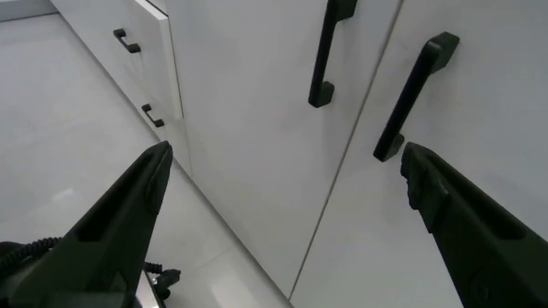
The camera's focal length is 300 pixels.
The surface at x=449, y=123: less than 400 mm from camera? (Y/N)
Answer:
Y
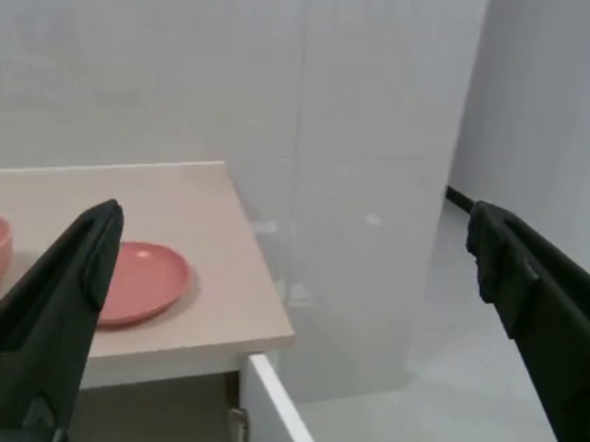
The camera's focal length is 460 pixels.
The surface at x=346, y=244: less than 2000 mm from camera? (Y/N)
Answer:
Y
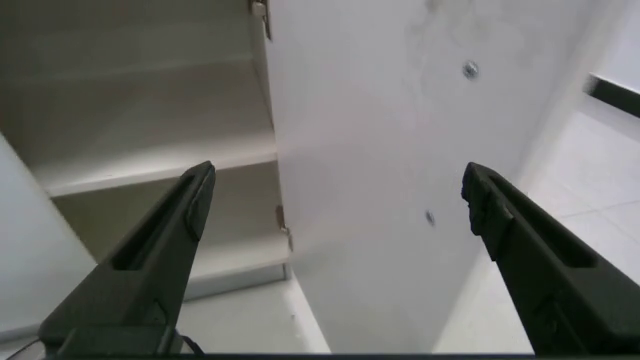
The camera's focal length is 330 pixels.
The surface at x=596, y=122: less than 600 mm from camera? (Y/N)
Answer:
N
